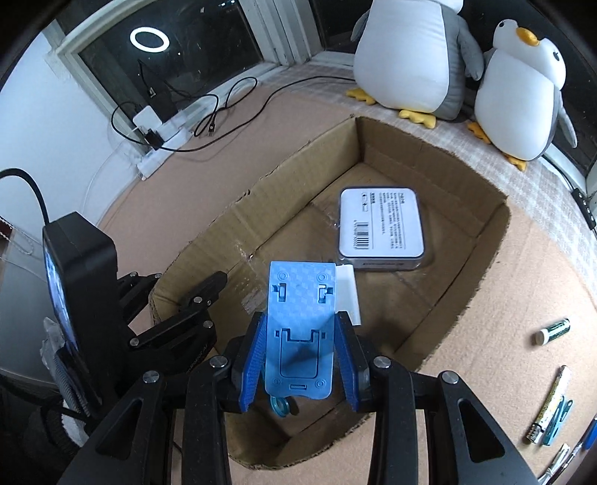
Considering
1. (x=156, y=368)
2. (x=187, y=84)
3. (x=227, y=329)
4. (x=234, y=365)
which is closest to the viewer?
(x=234, y=365)

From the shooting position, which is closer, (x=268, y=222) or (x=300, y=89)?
(x=268, y=222)

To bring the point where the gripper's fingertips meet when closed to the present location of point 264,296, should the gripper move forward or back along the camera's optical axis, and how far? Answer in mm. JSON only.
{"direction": "forward", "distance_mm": 73}

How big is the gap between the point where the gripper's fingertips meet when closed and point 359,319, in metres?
0.050

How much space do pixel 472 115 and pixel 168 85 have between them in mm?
587

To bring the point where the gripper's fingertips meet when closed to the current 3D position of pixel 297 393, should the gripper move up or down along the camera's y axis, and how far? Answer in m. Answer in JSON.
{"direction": "down", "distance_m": 0.035}

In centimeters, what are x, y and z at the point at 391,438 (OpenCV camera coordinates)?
(2.4, 4.6, 4.2)

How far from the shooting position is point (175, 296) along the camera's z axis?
0.189 meters

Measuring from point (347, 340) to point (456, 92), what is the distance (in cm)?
34.4

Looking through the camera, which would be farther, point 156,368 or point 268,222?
point 268,222

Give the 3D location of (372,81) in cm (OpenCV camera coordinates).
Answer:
(10.7, -26.0, 25.1)

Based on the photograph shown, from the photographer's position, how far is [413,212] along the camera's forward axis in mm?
168

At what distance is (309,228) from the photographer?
0.222m

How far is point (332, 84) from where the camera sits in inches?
13.58

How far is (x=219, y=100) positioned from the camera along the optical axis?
1.356ft

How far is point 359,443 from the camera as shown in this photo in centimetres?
13.7

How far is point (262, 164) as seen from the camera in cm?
28.4

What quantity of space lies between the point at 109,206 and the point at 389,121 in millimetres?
558

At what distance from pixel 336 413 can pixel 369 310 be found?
85mm

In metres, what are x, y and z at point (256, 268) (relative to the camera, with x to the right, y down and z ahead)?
(-0.041, 0.009, 0.217)

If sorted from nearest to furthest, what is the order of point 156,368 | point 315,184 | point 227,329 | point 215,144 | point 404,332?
point 156,368 → point 404,332 → point 227,329 → point 315,184 → point 215,144

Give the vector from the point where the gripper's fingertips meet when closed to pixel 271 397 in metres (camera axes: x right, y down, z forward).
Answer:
(-0.021, 0.063, 0.014)

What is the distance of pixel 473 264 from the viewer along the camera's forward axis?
0.461 feet

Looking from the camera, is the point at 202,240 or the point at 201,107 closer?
the point at 202,240

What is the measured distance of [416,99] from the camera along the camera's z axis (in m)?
0.231

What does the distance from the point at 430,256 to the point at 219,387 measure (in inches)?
7.34

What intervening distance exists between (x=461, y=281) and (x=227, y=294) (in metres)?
0.206
